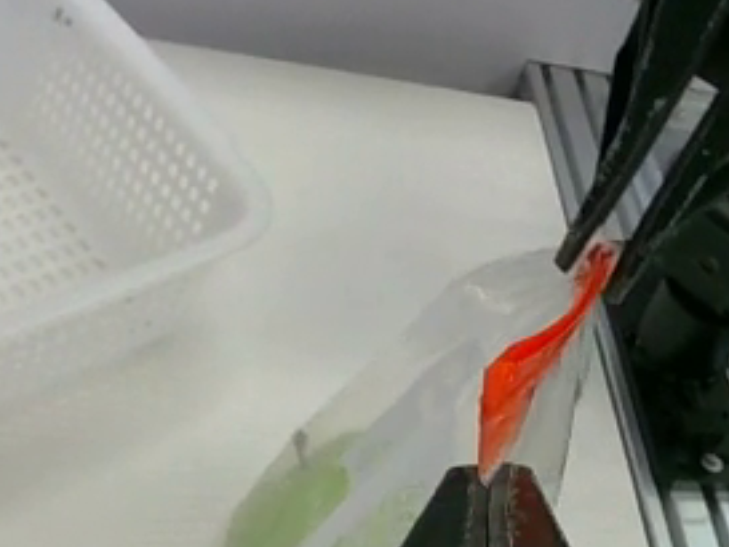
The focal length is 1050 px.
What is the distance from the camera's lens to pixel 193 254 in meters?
0.494

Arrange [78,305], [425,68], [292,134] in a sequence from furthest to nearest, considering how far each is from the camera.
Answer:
[425,68] > [292,134] > [78,305]

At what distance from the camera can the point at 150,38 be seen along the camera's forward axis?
0.823 metres

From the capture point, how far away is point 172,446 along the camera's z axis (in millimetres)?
542

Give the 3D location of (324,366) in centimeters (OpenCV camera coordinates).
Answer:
(-2.2, 5.4, 60.0)

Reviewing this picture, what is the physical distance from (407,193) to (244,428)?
232 mm

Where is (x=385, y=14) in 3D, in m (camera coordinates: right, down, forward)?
(0.018, -0.196, 0.818)

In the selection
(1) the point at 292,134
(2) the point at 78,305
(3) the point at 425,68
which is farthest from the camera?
(3) the point at 425,68

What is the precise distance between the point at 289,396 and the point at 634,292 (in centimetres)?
23.8

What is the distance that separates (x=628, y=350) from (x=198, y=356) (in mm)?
262

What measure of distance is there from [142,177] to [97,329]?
0.114 m

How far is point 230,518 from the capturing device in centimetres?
51.9

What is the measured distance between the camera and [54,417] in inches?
21.25

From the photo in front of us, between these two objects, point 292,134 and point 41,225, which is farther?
point 292,134

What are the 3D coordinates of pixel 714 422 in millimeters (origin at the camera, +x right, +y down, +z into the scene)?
(212, 90, 610)

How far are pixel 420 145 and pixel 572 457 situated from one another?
275 millimetres

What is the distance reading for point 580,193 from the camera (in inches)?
30.05

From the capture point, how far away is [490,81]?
869mm

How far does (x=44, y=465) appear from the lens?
519 mm

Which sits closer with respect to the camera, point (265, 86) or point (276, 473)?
point (276, 473)

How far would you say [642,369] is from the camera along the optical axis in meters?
0.634

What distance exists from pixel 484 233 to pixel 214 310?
0.661 ft

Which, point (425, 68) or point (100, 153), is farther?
point (425, 68)
